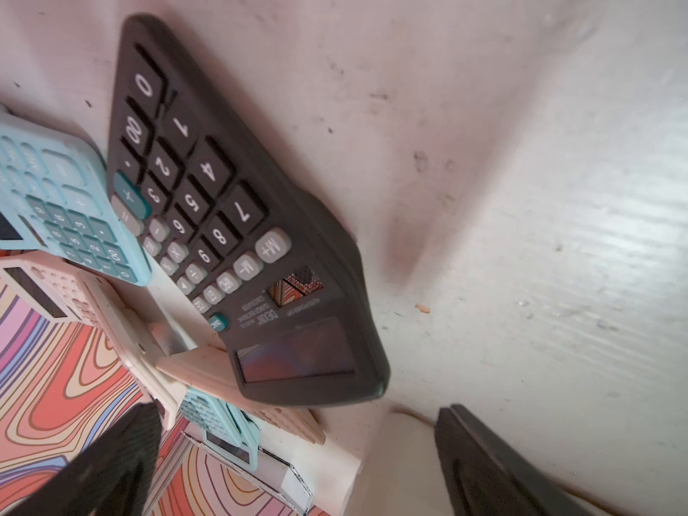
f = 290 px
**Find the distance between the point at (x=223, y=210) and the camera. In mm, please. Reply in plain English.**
I'd estimate 110 millimeters.

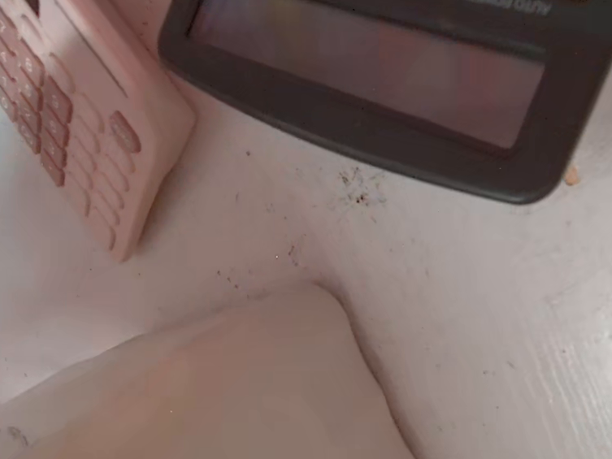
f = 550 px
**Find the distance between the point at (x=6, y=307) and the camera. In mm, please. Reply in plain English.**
I'd estimate 464 millimeters.

